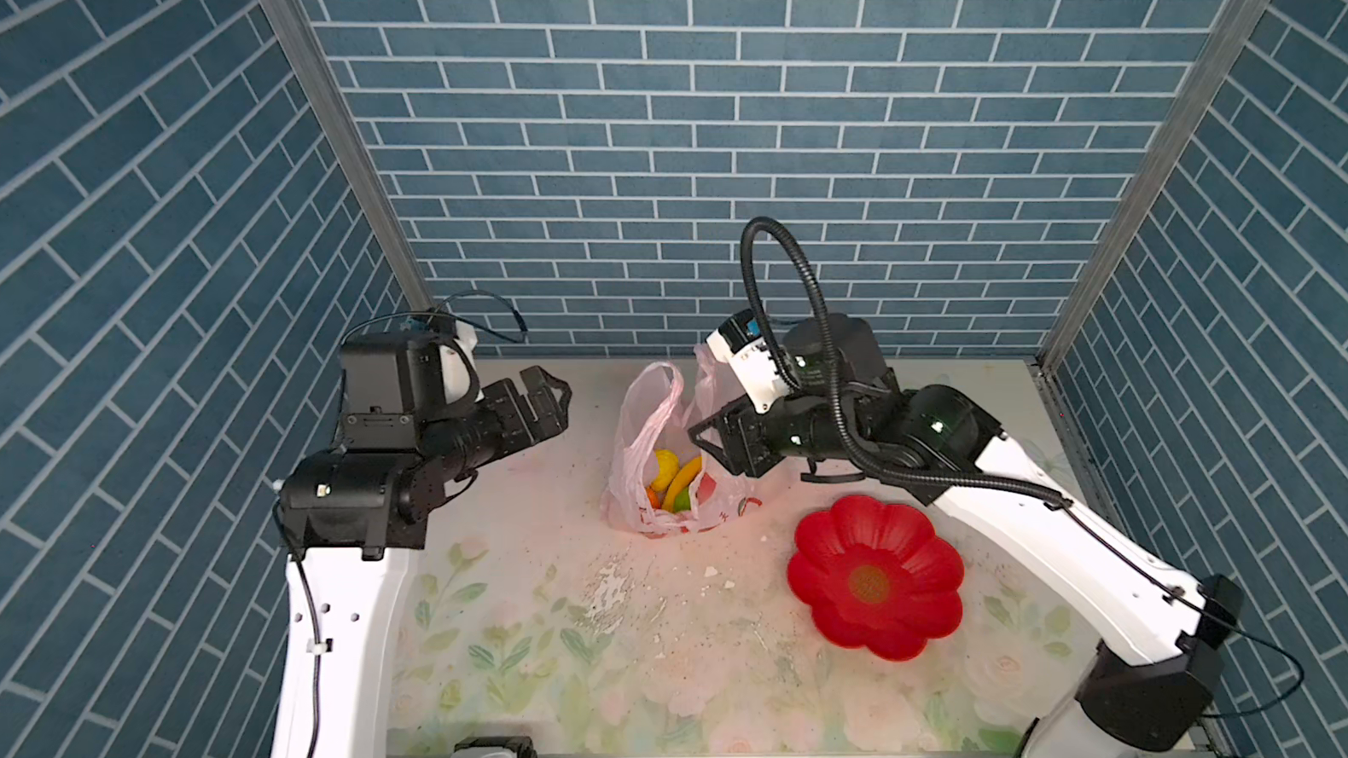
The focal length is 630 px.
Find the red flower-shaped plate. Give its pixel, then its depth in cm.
(876, 576), 94.7 cm
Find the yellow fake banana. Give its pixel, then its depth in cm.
(667, 477), 101.1 cm
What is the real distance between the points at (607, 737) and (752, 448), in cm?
48.0
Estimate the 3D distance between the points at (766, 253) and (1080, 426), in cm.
67.9
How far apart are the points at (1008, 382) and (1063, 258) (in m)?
0.246
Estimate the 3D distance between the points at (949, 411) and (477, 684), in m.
0.730
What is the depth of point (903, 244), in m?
1.071
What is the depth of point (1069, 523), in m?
0.445
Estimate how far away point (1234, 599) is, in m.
0.440
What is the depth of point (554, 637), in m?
0.888
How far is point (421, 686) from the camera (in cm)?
85.1
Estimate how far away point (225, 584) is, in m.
0.704
